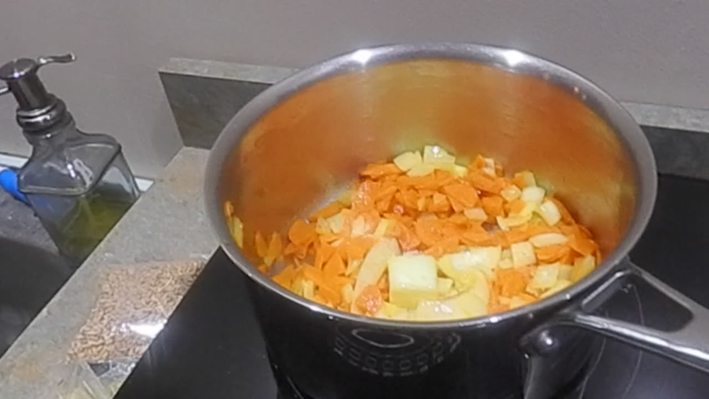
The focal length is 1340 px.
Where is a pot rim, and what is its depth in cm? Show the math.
Pixel: (460, 53)
Edge pixels: (207, 159), (654, 163)
Size in pixels = sqrt((654 - 207)^2 + (163 - 159)^2) = 447 px
Actual size ≈ 20.5 cm
Depth = focal length * actual size / size in pixels = 1340 * 20.5 / 447 = 61.5 cm
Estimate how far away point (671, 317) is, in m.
0.634
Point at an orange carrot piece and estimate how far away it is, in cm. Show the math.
Pixel: (380, 170)
Edge pixels: (359, 172), (402, 170)
Size in pixels = sqrt((402 - 359)^2 + (172 - 170)^2) = 43 px
Actual size ≈ 2.2 cm
Depth = focal length * actual size / size in pixels = 1340 * 2.2 / 43 = 68.6 cm
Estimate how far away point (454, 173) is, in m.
0.683
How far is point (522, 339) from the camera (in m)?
0.542
